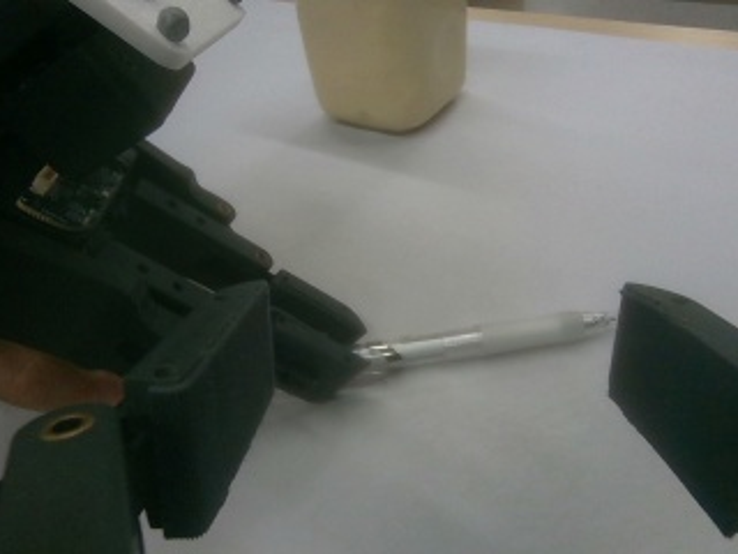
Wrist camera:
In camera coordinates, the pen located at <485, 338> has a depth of 18.6 centimetres.
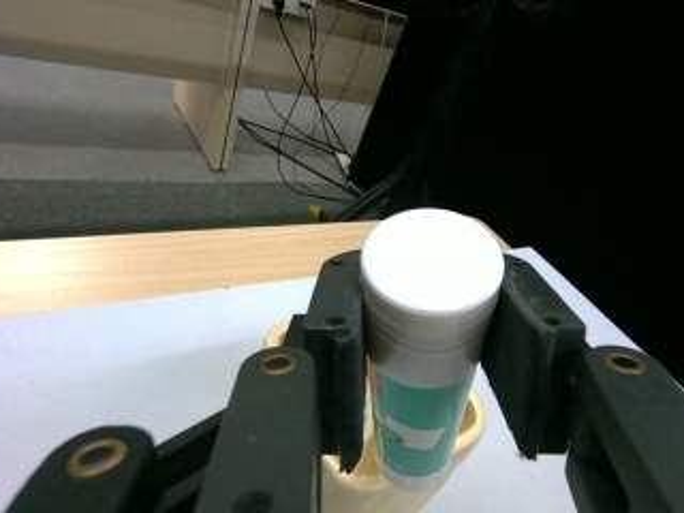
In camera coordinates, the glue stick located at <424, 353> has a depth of 8.8 centimetres.
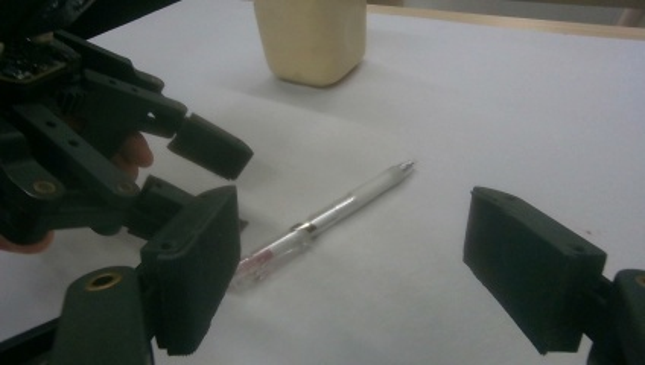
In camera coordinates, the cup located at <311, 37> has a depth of 27.9 centimetres.
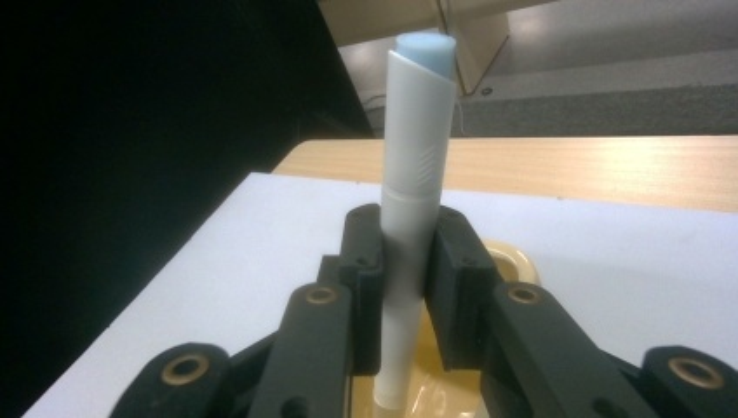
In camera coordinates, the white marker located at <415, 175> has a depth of 8.0 centimetres.
